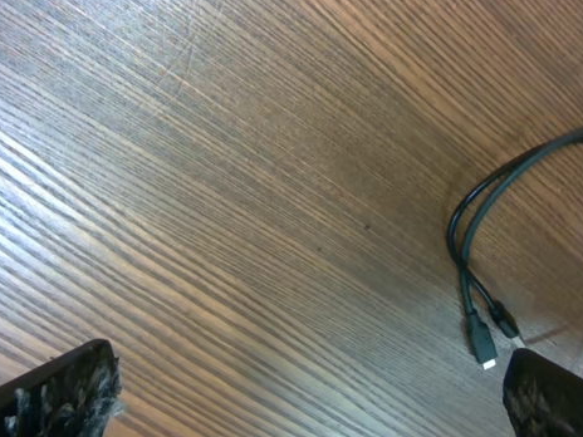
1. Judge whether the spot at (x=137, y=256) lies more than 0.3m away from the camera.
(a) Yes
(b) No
(b) No
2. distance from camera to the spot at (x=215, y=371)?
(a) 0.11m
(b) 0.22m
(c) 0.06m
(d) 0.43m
(b) 0.22m
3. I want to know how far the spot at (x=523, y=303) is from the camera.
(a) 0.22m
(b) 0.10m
(a) 0.22m
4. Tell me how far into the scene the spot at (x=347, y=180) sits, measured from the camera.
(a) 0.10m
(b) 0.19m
(b) 0.19m
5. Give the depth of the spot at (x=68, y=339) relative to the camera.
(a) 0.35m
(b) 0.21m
(b) 0.21m
